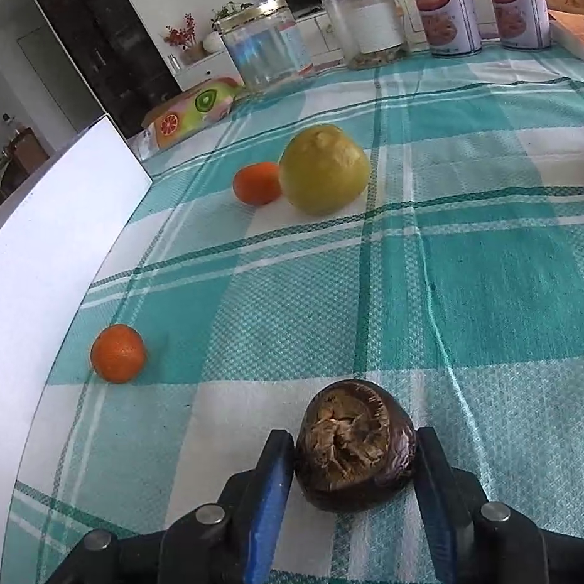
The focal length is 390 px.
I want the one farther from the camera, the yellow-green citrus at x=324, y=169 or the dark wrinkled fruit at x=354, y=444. The yellow-green citrus
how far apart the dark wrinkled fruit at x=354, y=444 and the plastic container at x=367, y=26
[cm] 44.1 centimeters
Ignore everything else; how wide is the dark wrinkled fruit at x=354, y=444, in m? 0.035 meters
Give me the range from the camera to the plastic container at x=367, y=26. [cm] 32.6 centimeters
